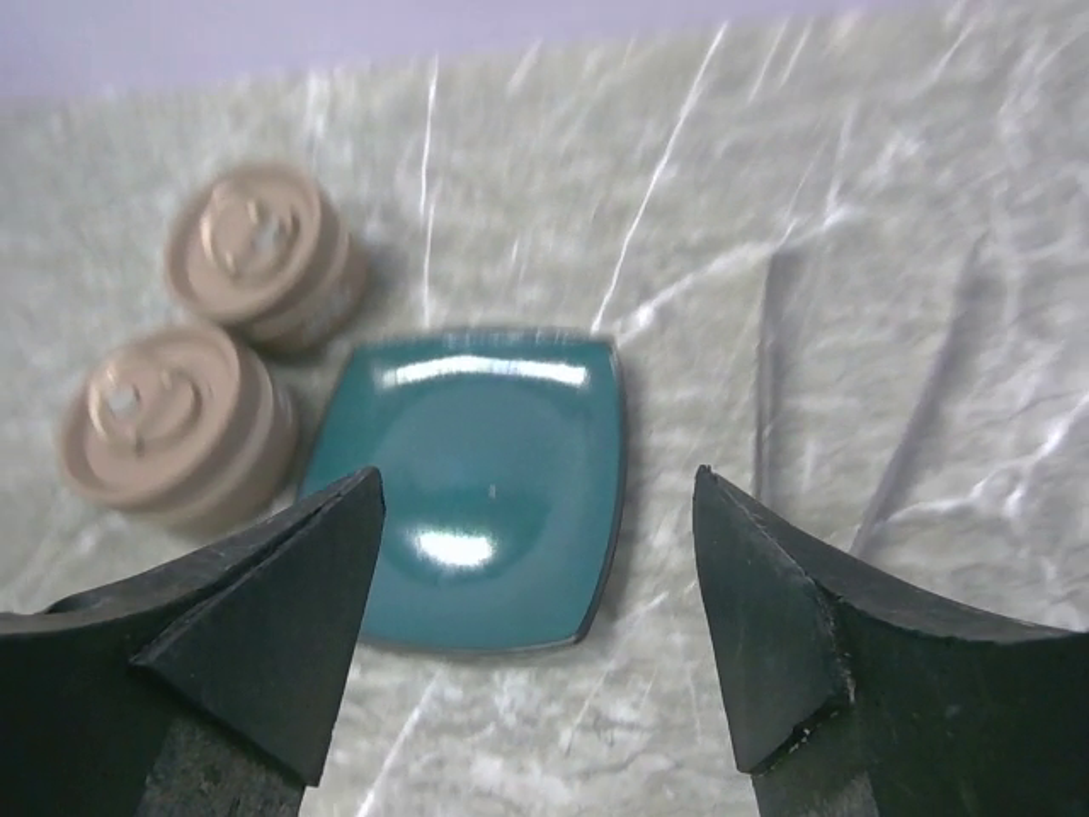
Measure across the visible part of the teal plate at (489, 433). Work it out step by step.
Actual size: about 18.3 cm
Opposite edges: (464, 332), (464, 651)
Size in the image = 651 - 332 = 319 px
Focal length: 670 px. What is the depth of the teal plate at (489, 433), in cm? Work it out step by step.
Depth = focal length * actual size / size in the image = 670 * 18.3 / 319 = 38.4 cm
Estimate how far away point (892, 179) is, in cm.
41.9
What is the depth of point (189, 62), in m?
0.63
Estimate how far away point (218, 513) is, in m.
0.38
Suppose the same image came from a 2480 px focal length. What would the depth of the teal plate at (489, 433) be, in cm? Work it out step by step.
Depth = focal length * actual size / size in the image = 2480 * 18.3 / 319 = 142.3 cm
